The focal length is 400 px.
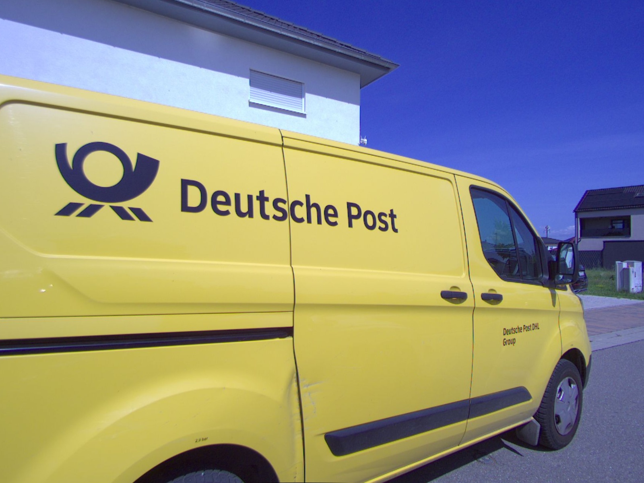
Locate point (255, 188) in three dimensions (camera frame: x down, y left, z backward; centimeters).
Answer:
(-19, 25, -148)

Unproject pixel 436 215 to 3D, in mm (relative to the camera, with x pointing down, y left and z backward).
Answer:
(-141, -656, -2318)

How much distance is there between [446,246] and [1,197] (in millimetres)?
2079

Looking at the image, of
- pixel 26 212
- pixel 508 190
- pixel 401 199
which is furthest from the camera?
pixel 508 190

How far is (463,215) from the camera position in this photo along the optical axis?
8.07 ft

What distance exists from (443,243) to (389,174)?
0.52 meters

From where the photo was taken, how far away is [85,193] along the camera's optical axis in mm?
1382

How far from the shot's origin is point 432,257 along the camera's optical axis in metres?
2.23

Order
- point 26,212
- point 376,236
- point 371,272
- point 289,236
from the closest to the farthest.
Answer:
1. point 26,212
2. point 289,236
3. point 371,272
4. point 376,236

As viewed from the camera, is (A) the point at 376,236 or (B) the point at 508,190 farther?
(B) the point at 508,190

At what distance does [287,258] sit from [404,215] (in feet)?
3.00

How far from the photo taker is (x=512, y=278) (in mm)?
2702

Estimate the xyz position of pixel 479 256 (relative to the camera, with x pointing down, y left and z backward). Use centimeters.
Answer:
(9, -97, -248)

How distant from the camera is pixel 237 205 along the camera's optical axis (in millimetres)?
1438

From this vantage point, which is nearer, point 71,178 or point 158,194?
point 71,178

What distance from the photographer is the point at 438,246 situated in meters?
2.29

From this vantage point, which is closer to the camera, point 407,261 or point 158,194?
point 158,194

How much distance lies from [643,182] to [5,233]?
5997 cm

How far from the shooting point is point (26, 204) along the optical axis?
4.18ft

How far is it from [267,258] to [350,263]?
45cm

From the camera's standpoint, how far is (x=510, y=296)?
8.63ft

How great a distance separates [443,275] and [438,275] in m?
0.04

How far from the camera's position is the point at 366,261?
1.88 metres
